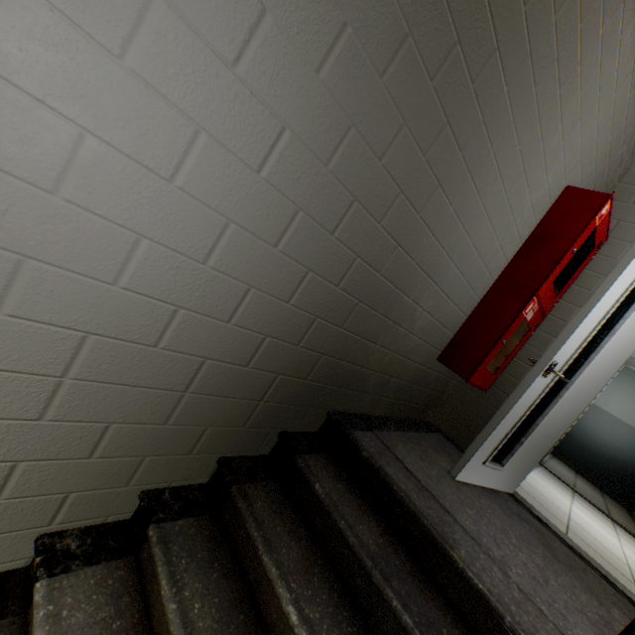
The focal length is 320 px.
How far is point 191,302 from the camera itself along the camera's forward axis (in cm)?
108

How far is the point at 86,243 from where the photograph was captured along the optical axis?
0.83 m

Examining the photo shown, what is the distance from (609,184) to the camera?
9.32ft

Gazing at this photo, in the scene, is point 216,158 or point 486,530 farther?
point 486,530

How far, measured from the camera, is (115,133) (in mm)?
750

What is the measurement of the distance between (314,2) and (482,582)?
212cm

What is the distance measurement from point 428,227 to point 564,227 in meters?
1.36

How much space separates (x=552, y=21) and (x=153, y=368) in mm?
2211

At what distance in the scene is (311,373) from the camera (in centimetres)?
168

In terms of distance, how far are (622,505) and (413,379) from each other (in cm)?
836

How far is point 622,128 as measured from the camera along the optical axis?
2.40 m

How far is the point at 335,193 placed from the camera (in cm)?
120

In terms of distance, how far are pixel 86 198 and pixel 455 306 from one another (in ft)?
7.13

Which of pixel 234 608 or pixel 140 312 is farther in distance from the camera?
pixel 234 608

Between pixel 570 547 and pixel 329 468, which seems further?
pixel 570 547

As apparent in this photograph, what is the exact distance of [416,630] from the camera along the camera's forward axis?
1.14m

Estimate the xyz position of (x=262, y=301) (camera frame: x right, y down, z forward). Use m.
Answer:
(-0.22, -0.06, 1.25)

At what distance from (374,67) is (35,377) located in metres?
1.41

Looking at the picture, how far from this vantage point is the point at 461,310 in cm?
237

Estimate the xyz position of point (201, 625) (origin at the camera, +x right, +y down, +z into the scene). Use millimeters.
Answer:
(-396, 1056, 1088)

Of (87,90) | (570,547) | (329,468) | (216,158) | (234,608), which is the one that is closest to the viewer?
(87,90)

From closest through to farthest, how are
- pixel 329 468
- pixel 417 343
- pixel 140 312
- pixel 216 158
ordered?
1. pixel 216 158
2. pixel 140 312
3. pixel 329 468
4. pixel 417 343

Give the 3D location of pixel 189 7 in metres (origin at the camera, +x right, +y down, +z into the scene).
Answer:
(-0.29, -0.70, 0.71)
